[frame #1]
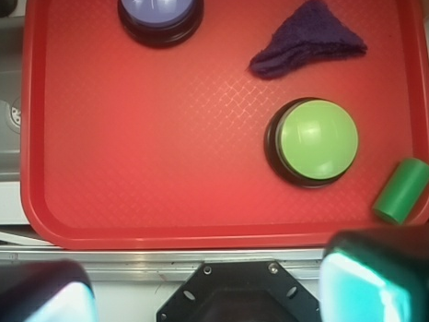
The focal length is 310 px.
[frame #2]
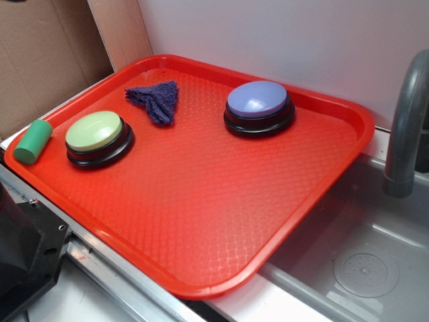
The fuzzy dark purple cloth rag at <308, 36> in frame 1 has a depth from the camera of 29 centimeters.
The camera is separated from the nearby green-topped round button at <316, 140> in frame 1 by 27 centimeters.
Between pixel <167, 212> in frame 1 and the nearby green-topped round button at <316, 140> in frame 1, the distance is 15 centimeters.
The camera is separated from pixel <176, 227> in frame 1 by 30 centimeters.
